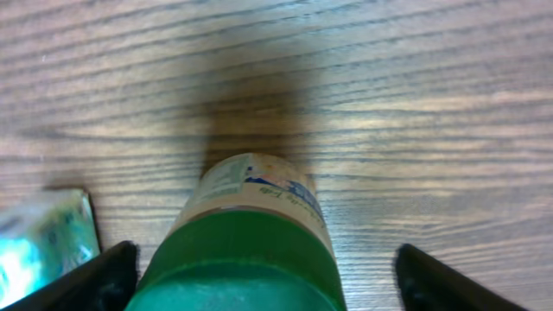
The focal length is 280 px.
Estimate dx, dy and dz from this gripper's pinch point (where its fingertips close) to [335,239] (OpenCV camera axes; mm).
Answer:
(36, 15, 69)

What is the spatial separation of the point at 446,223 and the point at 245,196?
5.09 inches

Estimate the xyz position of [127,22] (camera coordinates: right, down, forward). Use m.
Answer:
(-0.067, -0.060, 0.128)

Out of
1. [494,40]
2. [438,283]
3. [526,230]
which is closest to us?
[438,283]

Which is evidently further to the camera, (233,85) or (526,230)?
(526,230)

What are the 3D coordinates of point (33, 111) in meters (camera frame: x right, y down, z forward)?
(-0.122, -0.022, 0.141)

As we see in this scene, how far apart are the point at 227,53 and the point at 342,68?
5.5 cm

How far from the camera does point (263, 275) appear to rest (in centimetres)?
6.6

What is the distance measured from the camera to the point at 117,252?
0.082m

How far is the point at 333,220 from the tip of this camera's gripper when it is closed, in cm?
7.3

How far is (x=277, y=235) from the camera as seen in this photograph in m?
0.079

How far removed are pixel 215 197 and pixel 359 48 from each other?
9.4 centimetres

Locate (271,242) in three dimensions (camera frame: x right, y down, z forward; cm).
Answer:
(-0.1, 2.4, 7.5)

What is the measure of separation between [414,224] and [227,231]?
126mm

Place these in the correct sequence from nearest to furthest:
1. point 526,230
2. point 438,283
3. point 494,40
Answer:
1. point 438,283
2. point 494,40
3. point 526,230

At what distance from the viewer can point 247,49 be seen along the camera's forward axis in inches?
5.16

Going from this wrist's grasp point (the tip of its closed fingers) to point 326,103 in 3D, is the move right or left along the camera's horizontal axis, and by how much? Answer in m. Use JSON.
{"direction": "right", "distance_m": 0.026}

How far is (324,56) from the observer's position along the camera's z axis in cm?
13.2

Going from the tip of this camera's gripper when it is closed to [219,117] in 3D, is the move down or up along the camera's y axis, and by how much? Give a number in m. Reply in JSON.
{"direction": "up", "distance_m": 0.053}

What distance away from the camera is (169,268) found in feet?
0.227

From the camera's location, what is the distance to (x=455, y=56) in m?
0.131

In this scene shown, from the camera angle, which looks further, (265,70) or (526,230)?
(526,230)

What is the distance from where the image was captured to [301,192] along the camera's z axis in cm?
11.7

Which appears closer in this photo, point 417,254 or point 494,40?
point 417,254

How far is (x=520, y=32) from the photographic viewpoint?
12.8cm

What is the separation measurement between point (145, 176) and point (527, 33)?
0.656 feet

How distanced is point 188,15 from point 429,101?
0.401 feet
